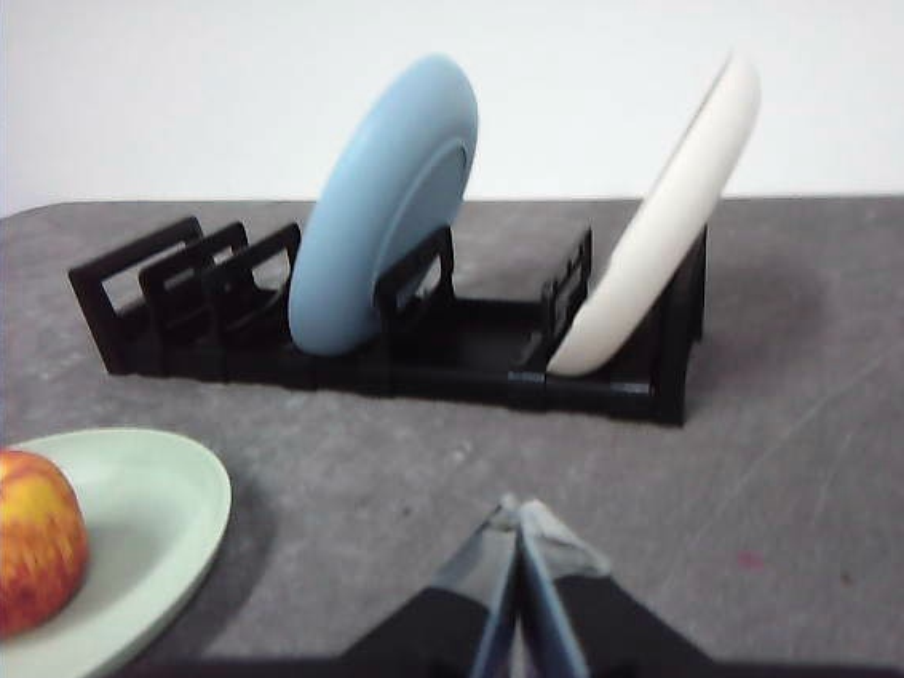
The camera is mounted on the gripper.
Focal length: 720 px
Length of the cream-white plate at [666, 224]? [inches] Format: JSON
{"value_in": 7}
Tell me which of the blue plate at [382, 202] and the apple is more distant from the lens. Format: JSON
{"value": "blue plate"}
Say the depth of the cream-white plate at [666, 224]. [inches] Format: JSON
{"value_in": 13}
would the cream-white plate at [666, 224] be more than 2 inches across
Format: JSON
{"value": false}
